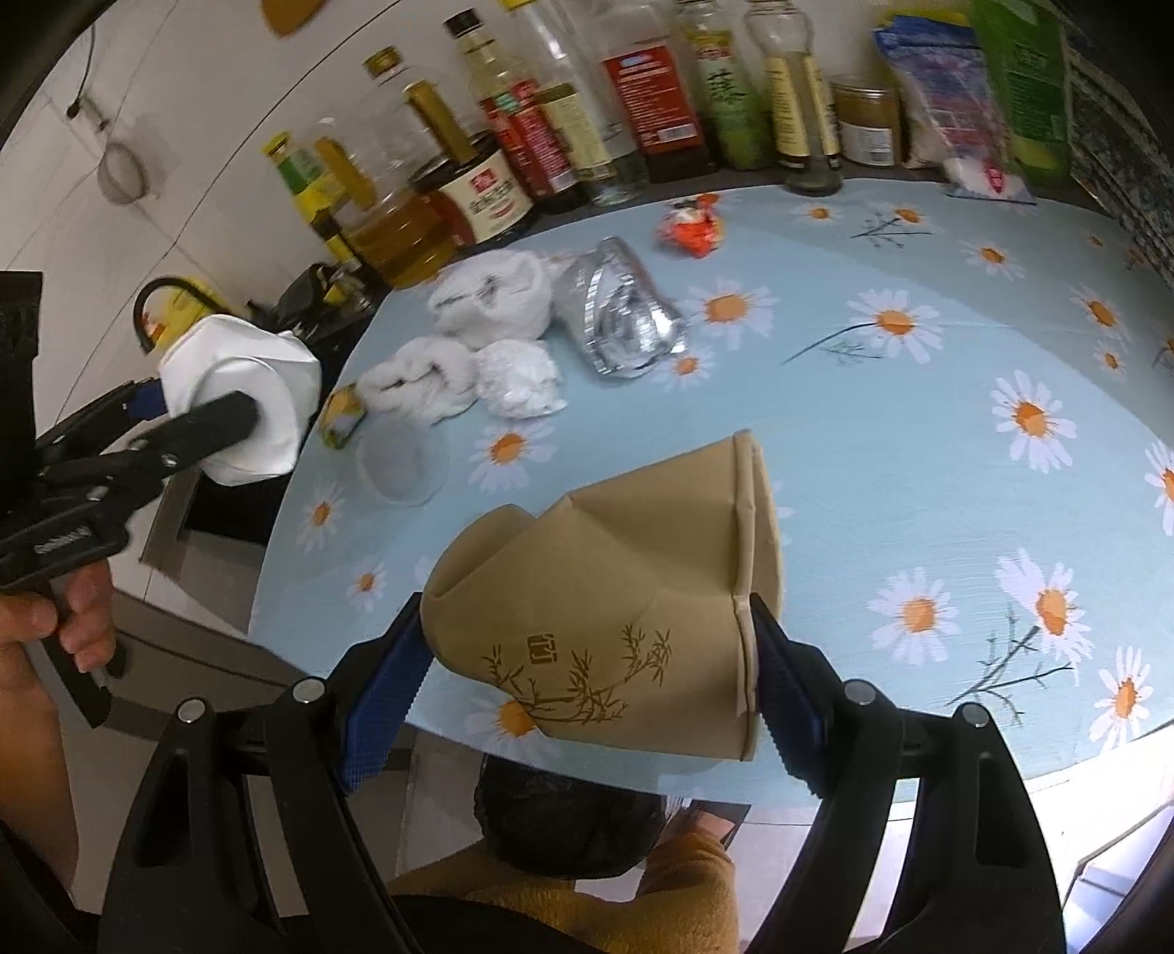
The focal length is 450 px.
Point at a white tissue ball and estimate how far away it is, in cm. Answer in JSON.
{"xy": [519, 380], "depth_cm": 24.1}
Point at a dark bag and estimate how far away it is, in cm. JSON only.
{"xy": [573, 821], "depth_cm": 49.9}
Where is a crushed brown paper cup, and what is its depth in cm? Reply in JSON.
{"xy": [624, 587], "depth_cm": 8.7}
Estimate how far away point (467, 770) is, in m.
1.009
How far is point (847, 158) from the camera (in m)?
0.278
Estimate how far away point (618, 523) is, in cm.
8.7
